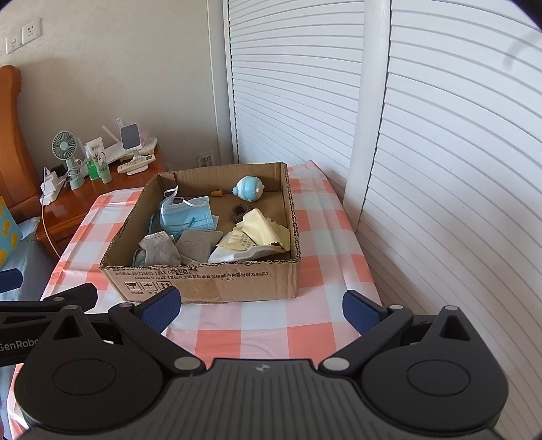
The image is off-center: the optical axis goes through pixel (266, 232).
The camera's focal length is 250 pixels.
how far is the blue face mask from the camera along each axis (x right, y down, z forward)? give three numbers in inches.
[-4.5, -1.2, 15.7]
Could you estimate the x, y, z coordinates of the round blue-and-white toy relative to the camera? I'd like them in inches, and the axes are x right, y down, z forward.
[-0.9, -3.0, 17.4]
